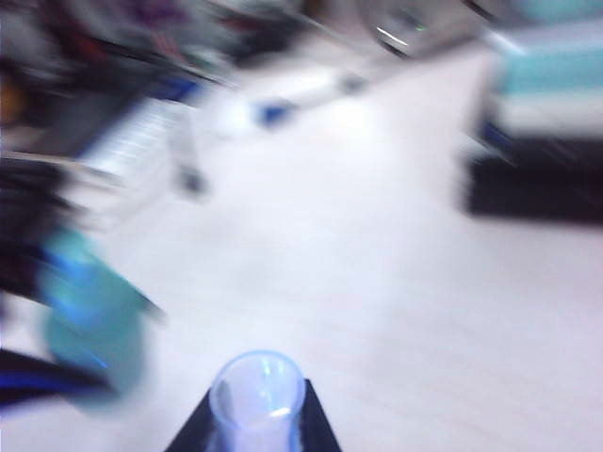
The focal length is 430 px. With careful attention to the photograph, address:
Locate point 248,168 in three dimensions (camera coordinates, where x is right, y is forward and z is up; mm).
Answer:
(-62, 451, 60)

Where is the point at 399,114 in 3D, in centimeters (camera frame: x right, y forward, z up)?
(9.0, 41.3, 10.6)

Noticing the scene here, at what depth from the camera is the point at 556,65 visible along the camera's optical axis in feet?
0.776

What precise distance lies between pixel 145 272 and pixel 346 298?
0.676ft

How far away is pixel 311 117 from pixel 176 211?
0.581 ft

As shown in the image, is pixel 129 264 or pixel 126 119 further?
pixel 126 119

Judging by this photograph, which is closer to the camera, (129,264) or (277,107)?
(129,264)

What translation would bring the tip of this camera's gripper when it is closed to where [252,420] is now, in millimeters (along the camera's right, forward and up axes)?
(-4, 5, -9)

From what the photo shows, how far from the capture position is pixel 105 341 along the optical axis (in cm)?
19.2

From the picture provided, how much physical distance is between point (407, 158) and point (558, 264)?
151 millimetres

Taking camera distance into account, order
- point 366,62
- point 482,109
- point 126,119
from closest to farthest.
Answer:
point 482,109 < point 366,62 < point 126,119

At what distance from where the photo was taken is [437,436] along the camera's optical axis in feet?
0.724

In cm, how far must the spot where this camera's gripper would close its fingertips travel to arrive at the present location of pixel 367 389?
17.1

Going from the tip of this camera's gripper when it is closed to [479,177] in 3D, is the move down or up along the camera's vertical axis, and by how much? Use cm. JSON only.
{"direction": "up", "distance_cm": 6.8}

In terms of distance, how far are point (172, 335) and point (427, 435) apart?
20.3cm

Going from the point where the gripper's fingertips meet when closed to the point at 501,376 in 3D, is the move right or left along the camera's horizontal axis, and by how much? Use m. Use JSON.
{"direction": "right", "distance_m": 0.112}

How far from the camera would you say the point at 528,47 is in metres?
0.243

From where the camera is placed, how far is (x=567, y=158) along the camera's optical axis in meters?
0.249

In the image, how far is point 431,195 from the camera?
1.083 ft

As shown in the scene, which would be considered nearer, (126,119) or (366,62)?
(366,62)

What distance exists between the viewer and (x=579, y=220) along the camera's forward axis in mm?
264

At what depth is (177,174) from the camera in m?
0.497

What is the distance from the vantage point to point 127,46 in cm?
72.1

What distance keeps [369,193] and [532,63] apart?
0.498ft

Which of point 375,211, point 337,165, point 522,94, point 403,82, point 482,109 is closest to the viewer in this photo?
point 522,94

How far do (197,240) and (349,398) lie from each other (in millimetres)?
217

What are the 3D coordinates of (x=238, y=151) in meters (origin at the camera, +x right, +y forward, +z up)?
(-0.077, 0.482, 0.083)
